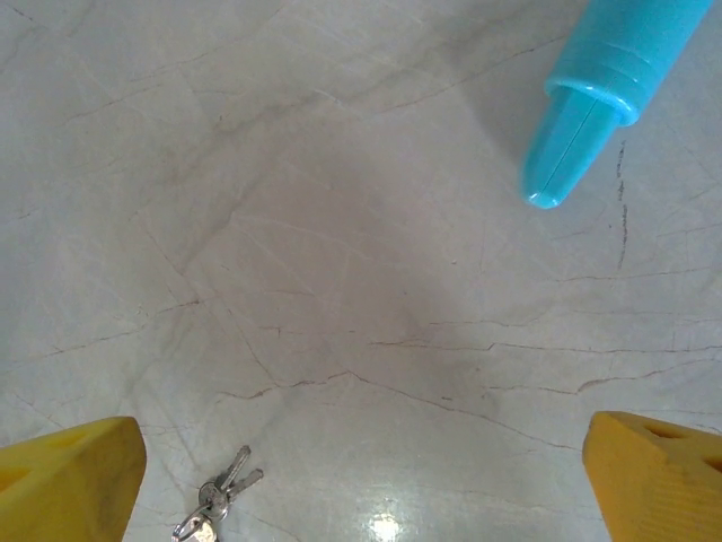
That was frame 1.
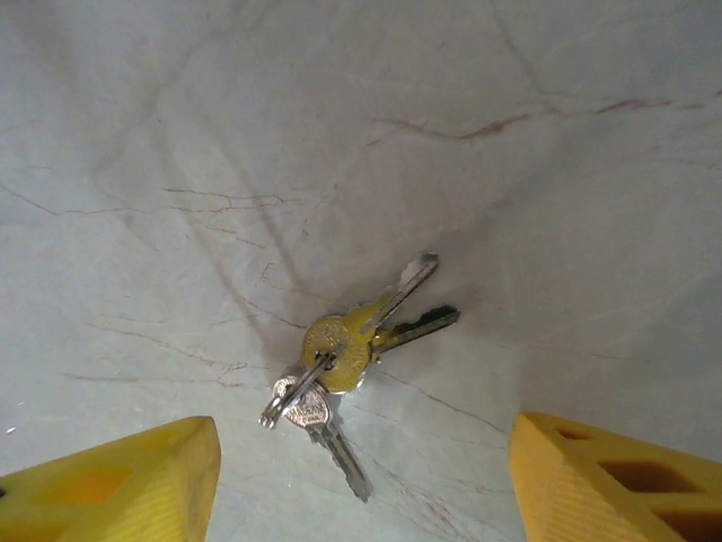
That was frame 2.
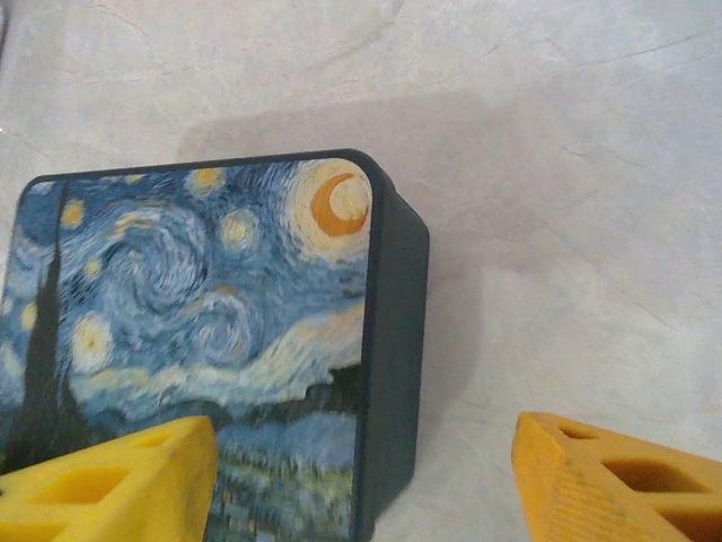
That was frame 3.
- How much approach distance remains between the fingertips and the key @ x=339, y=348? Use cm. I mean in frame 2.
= 1.5
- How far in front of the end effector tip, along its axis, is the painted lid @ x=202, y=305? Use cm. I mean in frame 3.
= 6.2
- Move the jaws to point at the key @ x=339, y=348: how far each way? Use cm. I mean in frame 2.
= 0.5 left; 1.2 up
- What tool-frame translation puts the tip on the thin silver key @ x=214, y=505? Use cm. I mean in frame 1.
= 7.0 left; 12.2 down; 7.3 forward
